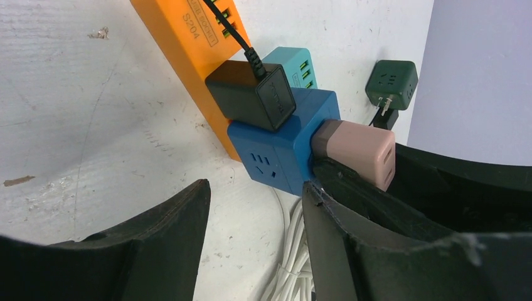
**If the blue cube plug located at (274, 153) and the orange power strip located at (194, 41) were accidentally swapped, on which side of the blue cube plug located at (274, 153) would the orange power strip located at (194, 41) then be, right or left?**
right

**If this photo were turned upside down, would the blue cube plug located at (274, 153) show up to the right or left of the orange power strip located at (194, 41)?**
left

